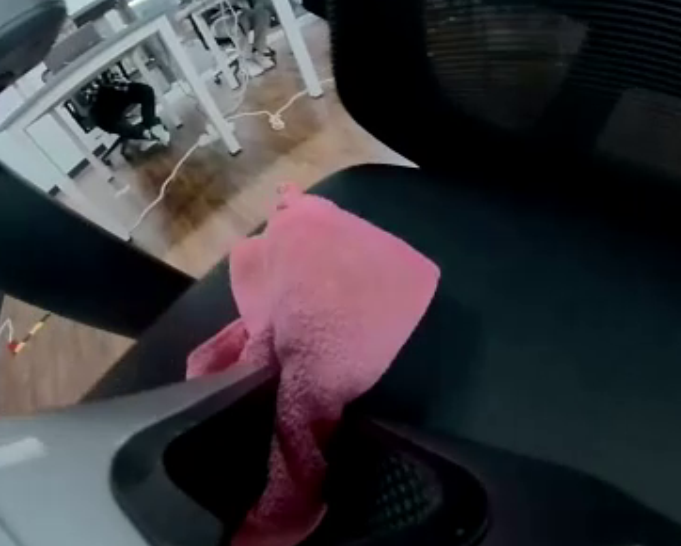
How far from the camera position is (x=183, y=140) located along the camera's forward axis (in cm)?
155.0

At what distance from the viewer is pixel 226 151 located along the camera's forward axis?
51.36 inches

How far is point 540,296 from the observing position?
116 mm

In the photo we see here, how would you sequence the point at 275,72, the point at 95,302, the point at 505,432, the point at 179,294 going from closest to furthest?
the point at 505,432
the point at 95,302
the point at 179,294
the point at 275,72

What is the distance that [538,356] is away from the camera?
0.104 m

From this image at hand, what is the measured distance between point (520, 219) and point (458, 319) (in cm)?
6.9

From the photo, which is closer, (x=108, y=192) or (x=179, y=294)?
(x=179, y=294)

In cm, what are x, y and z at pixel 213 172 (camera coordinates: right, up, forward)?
(-61.2, 48.0, 122.4)

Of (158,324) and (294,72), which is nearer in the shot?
(158,324)

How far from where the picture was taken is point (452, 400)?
104 millimetres

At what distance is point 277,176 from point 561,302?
3.640ft

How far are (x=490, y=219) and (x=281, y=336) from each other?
122 mm

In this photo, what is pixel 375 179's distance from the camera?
17.8cm

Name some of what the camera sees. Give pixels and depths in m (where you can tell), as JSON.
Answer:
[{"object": "seat", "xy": [608, 322]}, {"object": "pink cloth", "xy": [318, 322], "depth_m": 0.102}]

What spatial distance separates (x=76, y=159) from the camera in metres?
1.919

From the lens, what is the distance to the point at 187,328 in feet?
0.449

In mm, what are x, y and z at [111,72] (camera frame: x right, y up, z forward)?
(-1691, 1461, 1386)

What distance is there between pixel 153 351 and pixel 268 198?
3.146 feet
